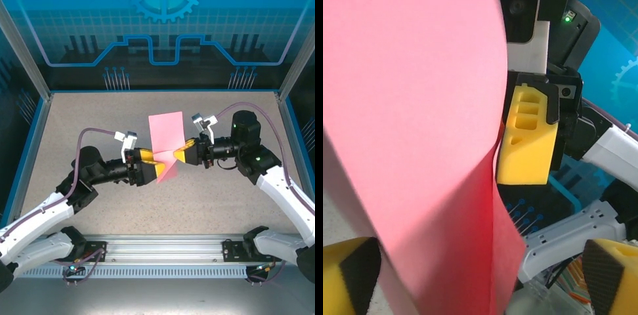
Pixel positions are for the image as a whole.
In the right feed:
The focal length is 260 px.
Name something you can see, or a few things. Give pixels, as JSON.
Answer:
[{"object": "sheet", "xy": [412, 131]}]

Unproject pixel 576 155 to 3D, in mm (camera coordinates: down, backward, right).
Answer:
(-3, -297, 111)

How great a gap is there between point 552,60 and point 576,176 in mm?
546

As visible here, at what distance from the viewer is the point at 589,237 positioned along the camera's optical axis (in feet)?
1.352

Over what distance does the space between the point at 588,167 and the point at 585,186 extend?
59mm

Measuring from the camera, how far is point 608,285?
72 mm

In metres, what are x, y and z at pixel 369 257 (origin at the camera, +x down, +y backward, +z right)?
(0.032, -0.081, -0.036)

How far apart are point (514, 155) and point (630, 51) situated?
66.7 cm

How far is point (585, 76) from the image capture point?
653mm

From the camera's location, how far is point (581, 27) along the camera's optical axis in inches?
8.91

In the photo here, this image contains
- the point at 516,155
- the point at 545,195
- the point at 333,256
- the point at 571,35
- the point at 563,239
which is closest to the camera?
the point at 333,256

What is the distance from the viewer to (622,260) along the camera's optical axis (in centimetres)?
7.1

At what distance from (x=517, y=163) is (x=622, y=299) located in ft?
0.211

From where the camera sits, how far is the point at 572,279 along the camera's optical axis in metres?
0.779

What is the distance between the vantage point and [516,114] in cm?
13.1

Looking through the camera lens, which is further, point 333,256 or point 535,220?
point 535,220

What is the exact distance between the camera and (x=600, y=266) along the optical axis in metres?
0.076

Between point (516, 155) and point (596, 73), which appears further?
point (596, 73)
